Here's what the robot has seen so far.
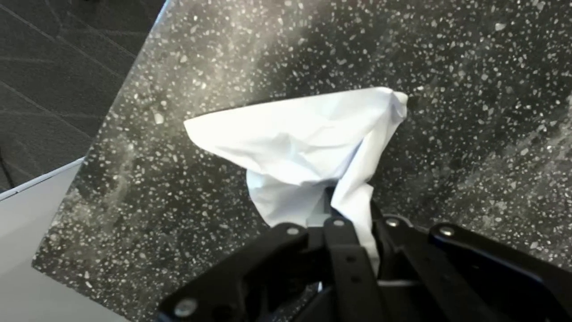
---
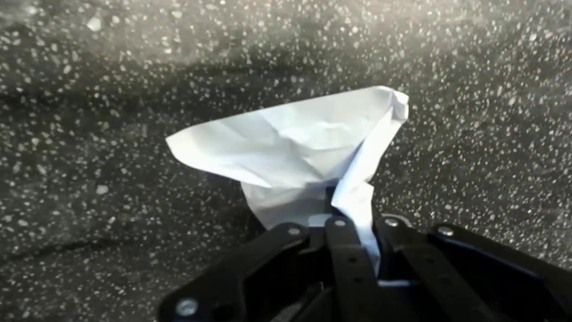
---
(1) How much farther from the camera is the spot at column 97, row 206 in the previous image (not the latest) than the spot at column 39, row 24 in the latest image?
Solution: 55 mm
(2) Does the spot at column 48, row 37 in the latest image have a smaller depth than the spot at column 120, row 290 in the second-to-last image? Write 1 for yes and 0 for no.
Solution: 1
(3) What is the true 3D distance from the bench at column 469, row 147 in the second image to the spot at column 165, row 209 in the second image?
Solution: 164 mm
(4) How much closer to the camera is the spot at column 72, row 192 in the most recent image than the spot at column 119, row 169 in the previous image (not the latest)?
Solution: 27 mm
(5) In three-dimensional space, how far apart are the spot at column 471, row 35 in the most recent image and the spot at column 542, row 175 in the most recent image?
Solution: 96 mm
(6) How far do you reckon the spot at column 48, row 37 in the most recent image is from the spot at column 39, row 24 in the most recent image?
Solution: 6 mm
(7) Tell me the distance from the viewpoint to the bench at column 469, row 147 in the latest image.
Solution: 180 mm
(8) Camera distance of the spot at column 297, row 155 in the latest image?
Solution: 156 mm
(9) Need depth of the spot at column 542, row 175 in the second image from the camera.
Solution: 192 mm
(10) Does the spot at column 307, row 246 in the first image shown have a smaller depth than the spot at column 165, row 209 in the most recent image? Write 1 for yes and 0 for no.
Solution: 1
